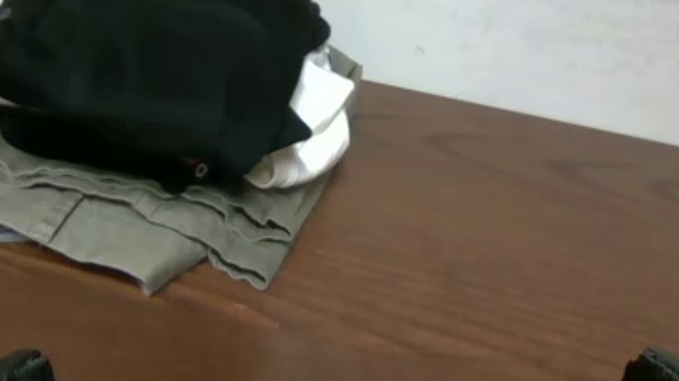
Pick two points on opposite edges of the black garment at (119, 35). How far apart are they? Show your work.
True span: about 18.5 cm
Endpoints: (3, 5), (296, 81)
Span in pixels = sqrt((296 - 3)^2 + (81 - 5)^2) = 303 px
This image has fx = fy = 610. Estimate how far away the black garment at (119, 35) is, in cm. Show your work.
Depth = focal length * true span / span in pixels = 610 * 18.5 / 303 = 37.2 cm
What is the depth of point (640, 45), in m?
0.565
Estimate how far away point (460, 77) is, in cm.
59.8
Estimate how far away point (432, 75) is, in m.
0.600
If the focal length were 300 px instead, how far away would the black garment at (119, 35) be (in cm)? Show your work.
Depth = focal length * true span / span in pixels = 300 * 18.5 / 303 = 18.3 cm
